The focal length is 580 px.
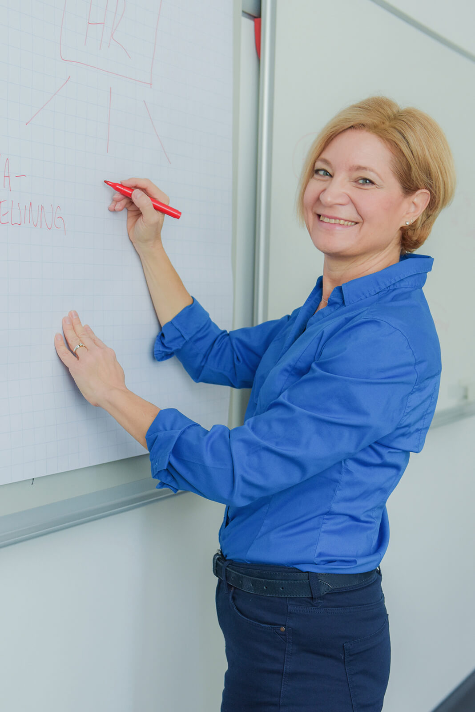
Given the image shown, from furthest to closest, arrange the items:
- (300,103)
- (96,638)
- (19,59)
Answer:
(300,103)
(96,638)
(19,59)

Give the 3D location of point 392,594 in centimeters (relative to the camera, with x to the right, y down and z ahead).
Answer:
(45, 68, 166)

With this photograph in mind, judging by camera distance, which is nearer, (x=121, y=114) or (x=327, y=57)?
(x=121, y=114)

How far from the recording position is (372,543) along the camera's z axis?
0.96 meters

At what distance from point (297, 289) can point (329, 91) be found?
0.44 m

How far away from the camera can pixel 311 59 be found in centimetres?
123

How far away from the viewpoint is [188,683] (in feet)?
3.91

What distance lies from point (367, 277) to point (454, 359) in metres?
0.94

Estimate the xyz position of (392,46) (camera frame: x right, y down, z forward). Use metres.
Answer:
(0.38, -0.75, 1.41)

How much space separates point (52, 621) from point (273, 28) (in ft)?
3.82

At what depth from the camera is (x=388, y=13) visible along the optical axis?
4.54ft

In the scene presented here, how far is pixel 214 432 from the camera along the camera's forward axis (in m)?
0.82

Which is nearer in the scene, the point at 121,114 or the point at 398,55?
the point at 121,114

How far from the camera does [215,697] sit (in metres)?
1.25

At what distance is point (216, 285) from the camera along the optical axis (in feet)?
3.71

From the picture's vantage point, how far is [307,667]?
894mm

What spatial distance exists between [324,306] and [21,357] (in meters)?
0.50

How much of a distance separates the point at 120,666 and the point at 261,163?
101 centimetres

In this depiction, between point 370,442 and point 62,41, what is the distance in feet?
2.38

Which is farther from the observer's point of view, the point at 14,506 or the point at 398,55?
the point at 398,55

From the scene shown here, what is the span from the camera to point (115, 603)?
1050 mm

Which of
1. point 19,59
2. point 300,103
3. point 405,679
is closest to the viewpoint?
point 19,59

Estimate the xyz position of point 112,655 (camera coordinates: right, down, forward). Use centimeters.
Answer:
(-23, 54, 105)
